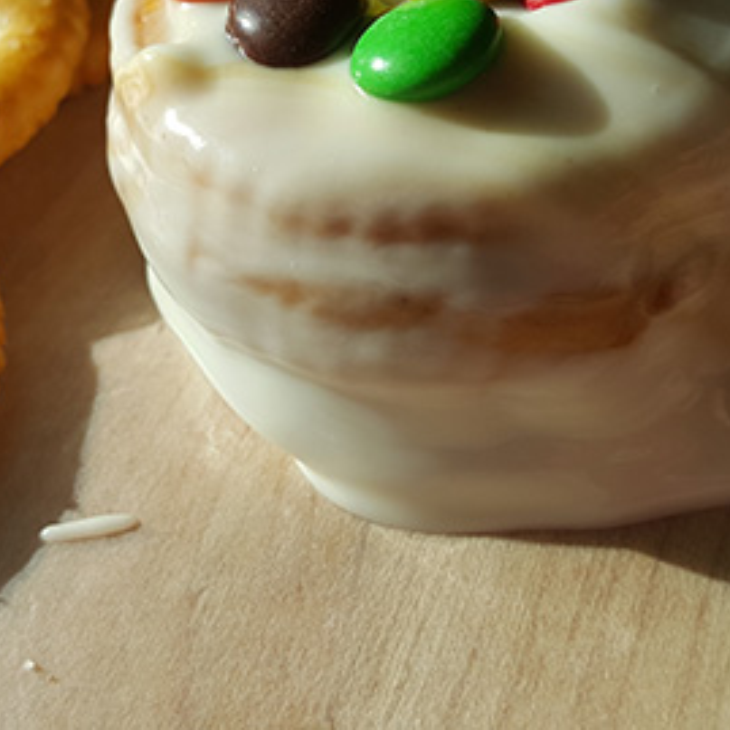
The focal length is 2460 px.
**So how far away from us is the brown candy located at (x=297, y=12) in this picture, in cm? No need to be exact. Digits only.**
21

**How far back from the lens is the green candy located at (x=427, y=47), in cm? No need to be exact. Digits only.**
20

**What's the distance to the candy-covered treat located at (x=506, y=172) from the camera position, in cm? No need to be exact. Digits only.**
20

